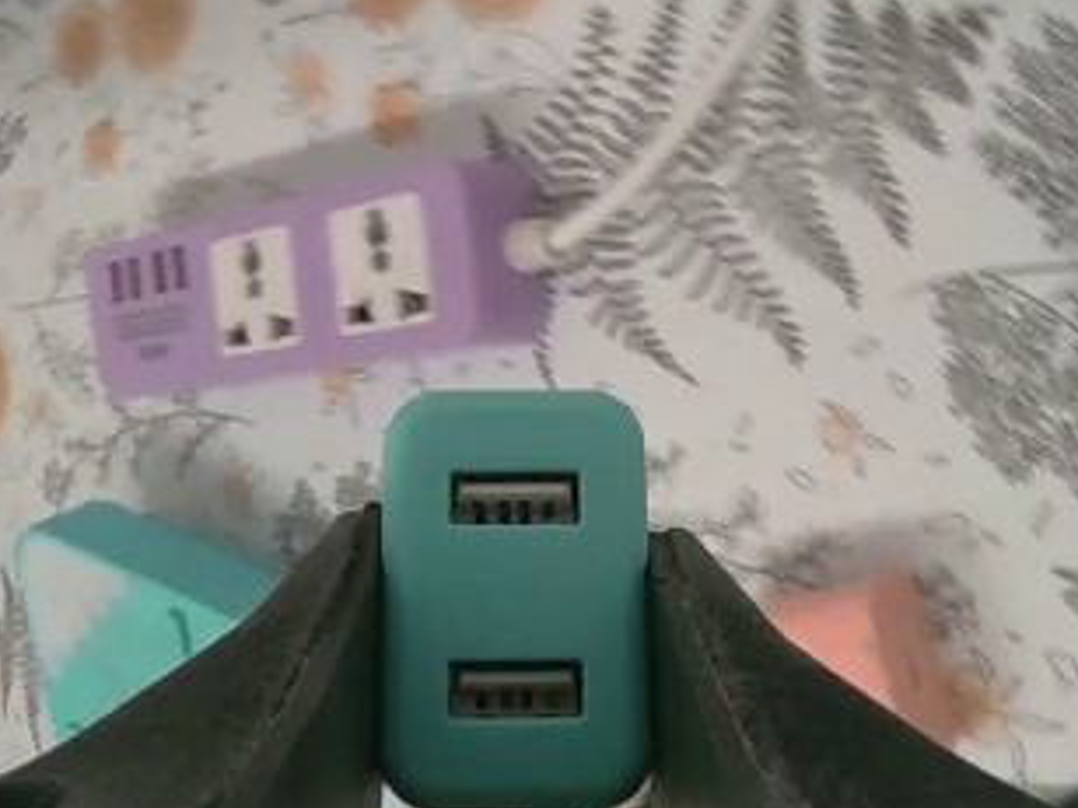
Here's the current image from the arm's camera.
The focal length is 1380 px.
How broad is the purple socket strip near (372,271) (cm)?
about 4.8 centimetres

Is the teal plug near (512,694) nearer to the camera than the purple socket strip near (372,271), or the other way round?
the teal plug

